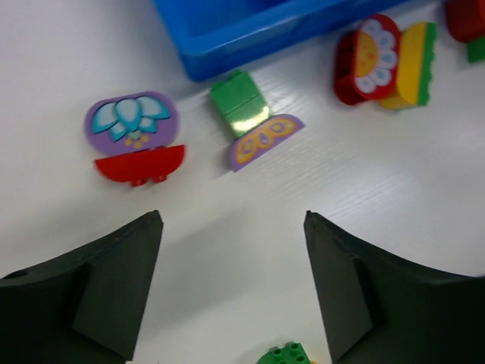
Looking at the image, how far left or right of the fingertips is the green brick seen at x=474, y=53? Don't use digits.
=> right twenty-one centimetres
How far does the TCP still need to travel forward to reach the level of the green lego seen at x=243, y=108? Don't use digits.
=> ten centimetres
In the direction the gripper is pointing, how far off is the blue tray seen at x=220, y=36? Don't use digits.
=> eight centimetres
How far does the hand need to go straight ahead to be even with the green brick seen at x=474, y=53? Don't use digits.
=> seventeen centimetres
